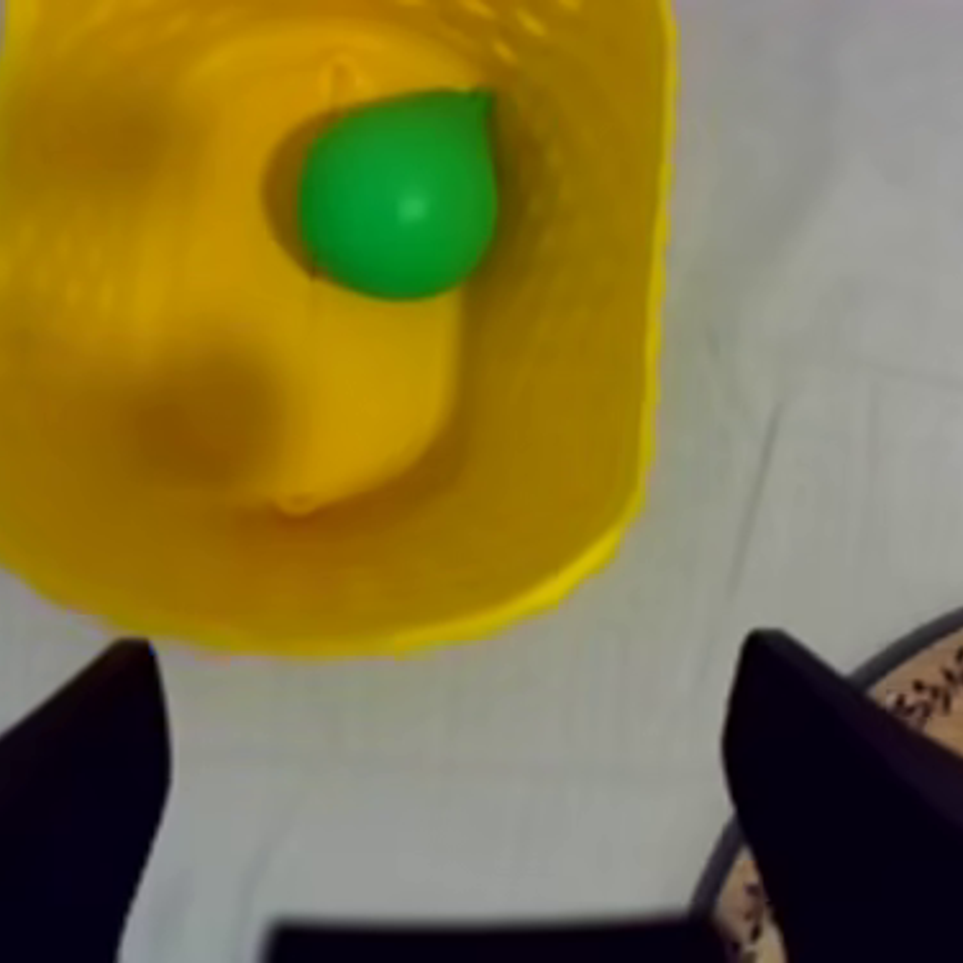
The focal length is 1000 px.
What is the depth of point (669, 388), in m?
0.381
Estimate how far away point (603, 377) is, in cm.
28.7
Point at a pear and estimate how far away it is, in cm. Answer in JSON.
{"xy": [395, 190], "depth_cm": 29.1}
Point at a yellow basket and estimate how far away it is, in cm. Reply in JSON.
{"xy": [62, 385], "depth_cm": 28.9}
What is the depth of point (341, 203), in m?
0.293
